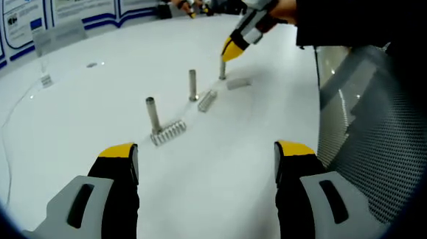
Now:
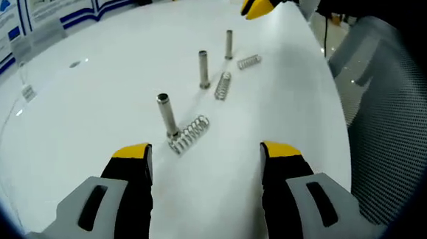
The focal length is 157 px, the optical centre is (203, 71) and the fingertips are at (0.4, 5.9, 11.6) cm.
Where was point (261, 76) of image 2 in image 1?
[246, 97]
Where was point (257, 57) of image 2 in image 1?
[245, 80]
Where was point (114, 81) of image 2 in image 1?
[122, 84]
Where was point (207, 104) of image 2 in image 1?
[190, 113]
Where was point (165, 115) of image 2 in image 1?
[151, 115]
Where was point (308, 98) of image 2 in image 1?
[289, 118]
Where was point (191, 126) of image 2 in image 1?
[171, 127]
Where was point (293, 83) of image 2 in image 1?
[277, 105]
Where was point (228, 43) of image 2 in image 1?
[221, 66]
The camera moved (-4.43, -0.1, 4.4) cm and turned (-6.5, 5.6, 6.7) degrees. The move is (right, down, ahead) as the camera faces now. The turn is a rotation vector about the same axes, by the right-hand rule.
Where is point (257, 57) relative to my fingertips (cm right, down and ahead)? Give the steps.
Same point in image 1: (245, 80)
Lens distortion: too large to triangulate
Depth ~ 28.9 cm
Right of the camera ~ 10.5 cm
Down from the camera ~ -2.7 cm
From the fingertips = (right, down, depth) - fingertips = (10.5, -2.7, 28.9) - (0.4, 5.9, 11.6) = (10.1, -8.6, 17.3) cm
Would closing now pinch that exact spot? no
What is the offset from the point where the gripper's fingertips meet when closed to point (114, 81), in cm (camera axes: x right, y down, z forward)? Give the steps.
Same point in image 1: (122, 84)
Lens distortion: too large to triangulate
Depth ~ 26.2 cm
Right of the camera ~ -16.7 cm
Down from the camera ~ 1.8 cm
From the fingertips = (right, down, depth) - fingertips = (-16.7, 1.8, 26.2) - (0.4, 5.9, 11.6) = (-17.1, -4.1, 14.6) cm
Would closing now pinch that exact spot? no
